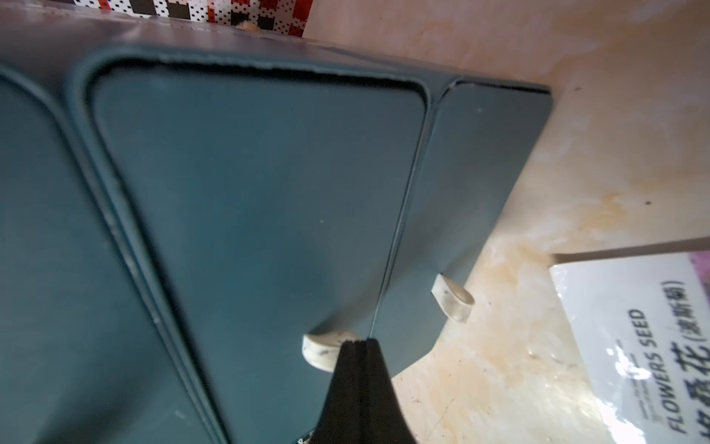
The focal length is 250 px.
The depth of the point at (x=523, y=107) is 10.0 cm.
The point at (x=404, y=148) appears at a camera distance of 7.5 cm.
The distance separating the point at (x=142, y=393) and the point at (x=404, y=148) is roughly 10.0 cm.
The point at (x=346, y=396) appears at a camera distance of 6.9 cm.
